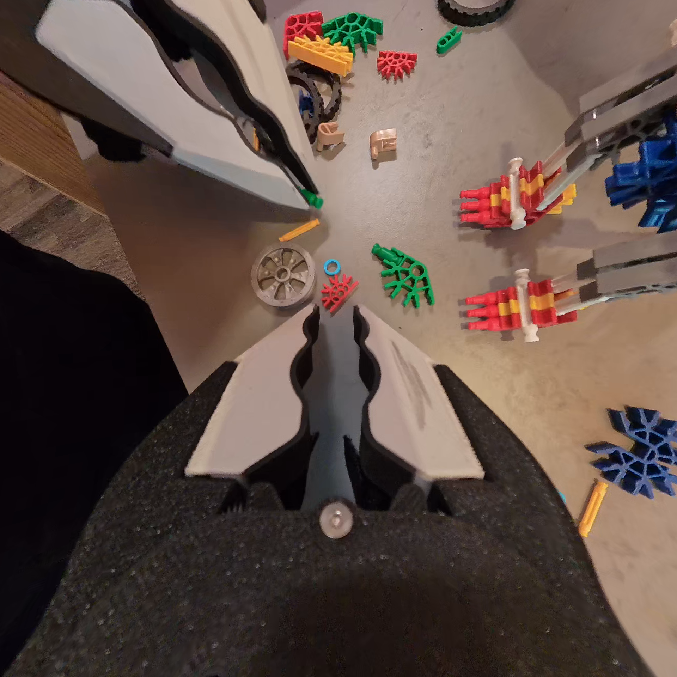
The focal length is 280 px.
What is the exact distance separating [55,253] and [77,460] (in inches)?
74.63

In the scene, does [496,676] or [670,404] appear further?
[670,404]

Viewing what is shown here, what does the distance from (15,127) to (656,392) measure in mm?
879

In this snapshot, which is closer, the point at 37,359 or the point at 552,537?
the point at 552,537

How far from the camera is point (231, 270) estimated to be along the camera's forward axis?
6.89 inches

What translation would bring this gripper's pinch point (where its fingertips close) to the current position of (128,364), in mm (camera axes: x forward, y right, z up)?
(53, -152, -34)

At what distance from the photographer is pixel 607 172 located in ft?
0.473

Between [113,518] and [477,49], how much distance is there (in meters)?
0.258

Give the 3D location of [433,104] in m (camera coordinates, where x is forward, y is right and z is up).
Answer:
(0.164, 0.055, 0.135)

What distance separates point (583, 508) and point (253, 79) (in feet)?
0.772

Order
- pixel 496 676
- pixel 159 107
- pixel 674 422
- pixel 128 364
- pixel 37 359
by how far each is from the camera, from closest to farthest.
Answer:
pixel 496 676 < pixel 159 107 < pixel 674 422 < pixel 37 359 < pixel 128 364

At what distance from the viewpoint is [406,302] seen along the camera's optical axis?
0.487ft

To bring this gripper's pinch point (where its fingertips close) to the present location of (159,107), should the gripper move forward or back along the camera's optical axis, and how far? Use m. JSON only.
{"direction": "back", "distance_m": 0.049}

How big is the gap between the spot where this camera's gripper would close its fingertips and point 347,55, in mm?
151

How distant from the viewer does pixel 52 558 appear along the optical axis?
0.143 m

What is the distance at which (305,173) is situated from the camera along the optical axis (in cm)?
14.0

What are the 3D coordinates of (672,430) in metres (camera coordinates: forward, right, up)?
(0.123, 0.145, -0.040)

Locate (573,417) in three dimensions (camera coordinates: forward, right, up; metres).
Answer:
(0.136, 0.113, -0.038)

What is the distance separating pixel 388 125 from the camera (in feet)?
0.549

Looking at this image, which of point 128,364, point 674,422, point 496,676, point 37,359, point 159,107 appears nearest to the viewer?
point 496,676

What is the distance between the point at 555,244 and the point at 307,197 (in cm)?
13.0

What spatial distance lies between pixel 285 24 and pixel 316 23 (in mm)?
20

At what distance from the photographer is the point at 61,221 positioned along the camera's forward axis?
146.5 cm

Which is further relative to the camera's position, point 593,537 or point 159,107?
point 593,537

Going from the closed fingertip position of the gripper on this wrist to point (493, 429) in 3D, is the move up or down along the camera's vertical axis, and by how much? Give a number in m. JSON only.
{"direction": "down", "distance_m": 0.038}

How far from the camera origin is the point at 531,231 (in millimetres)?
148

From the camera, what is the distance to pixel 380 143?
16.1 centimetres
